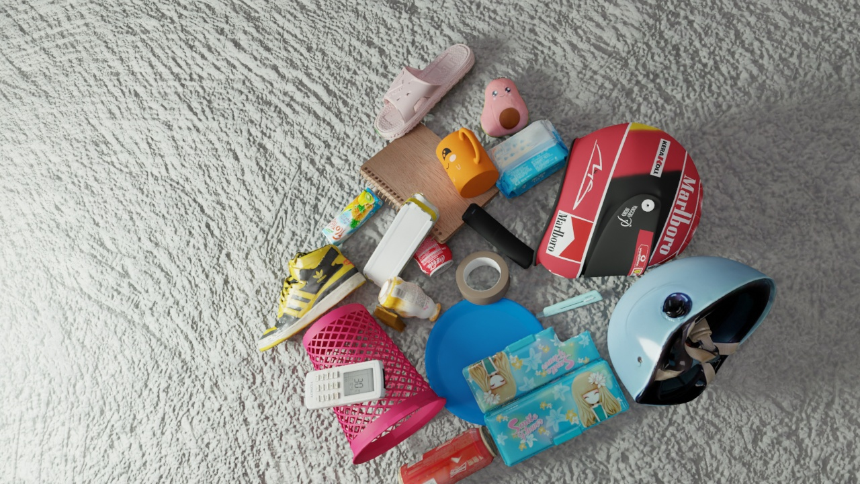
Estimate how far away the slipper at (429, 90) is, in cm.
116.0
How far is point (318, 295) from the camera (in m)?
1.104
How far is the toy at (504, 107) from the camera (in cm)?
113.9
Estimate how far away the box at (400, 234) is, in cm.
109.5
